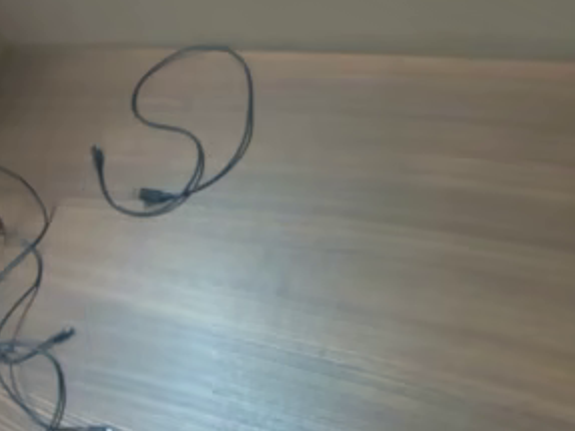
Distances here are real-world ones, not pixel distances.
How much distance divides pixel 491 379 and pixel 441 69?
374 mm

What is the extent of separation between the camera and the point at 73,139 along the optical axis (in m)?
0.911

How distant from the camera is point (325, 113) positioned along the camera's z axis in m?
0.772

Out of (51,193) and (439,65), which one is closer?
(439,65)

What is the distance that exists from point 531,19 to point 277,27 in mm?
314

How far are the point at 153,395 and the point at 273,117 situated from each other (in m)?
0.355

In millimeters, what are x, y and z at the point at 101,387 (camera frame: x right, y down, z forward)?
(-190, 177, 669)

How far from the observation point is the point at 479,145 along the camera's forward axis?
66.9 cm

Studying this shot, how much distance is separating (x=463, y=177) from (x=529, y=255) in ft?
0.370

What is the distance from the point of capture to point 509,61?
716 mm

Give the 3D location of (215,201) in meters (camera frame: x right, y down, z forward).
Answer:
(-0.081, -0.015, 0.755)

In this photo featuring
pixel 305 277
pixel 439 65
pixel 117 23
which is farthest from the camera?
pixel 117 23

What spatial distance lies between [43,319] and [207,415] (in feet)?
0.834

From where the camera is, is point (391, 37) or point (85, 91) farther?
point (85, 91)

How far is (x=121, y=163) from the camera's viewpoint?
0.848m

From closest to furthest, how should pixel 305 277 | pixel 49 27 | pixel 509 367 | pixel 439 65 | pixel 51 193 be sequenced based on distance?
pixel 509 367 → pixel 305 277 → pixel 439 65 → pixel 51 193 → pixel 49 27

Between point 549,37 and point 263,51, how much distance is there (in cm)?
36.4

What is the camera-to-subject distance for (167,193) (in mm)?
789

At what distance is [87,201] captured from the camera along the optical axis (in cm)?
83.2

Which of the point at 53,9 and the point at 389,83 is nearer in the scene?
the point at 389,83

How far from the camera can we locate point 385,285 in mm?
617

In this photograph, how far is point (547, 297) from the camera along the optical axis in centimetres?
55.3

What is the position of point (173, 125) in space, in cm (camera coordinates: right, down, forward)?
(-14.4, -11.4, 85.6)
